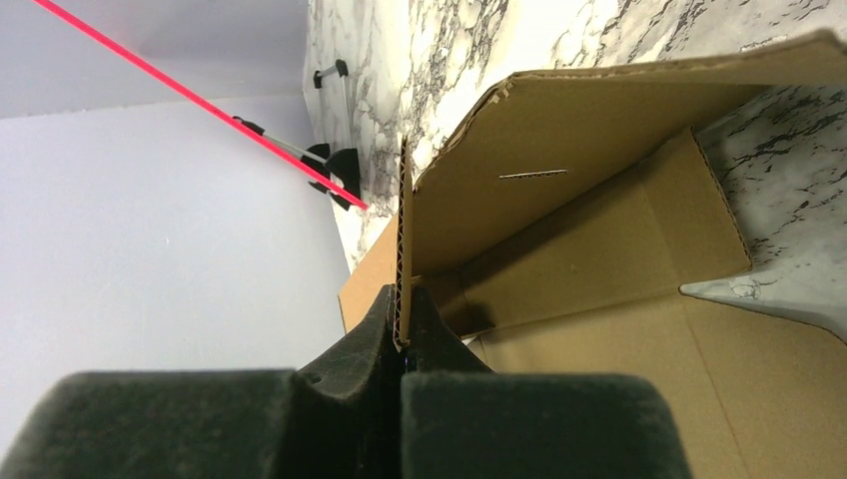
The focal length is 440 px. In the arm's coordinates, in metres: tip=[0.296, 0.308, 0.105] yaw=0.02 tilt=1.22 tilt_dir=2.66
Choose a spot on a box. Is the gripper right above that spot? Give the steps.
Box: at (574, 220)
Going straight down, the gripper lands at: (615, 251)
Error right in the picture: about -0.024 m
Error up in the picture: about 0.006 m
Picture right, in the arm's axes = (cos(yaw), sin(yaw)) = (cos(0.02), sin(0.02)) = (1.000, 0.020)
Picture up, in the arm's axes = (-sin(yaw), cos(yaw)) = (-0.020, 1.000)
Move = error right * picture right + error up * picture up = -0.024 * (1.000, 0.020) + 0.006 * (-0.020, 1.000) = (-0.024, 0.006) m
Goal = tip + move = (0.296, 0.308) + (-0.024, 0.006) = (0.272, 0.314) m
Distance to move = sqrt((-0.024)^2 + 0.006^2) = 0.025 m
Lined up (within 0.02 m)? 0.025 >= 0.02, so no
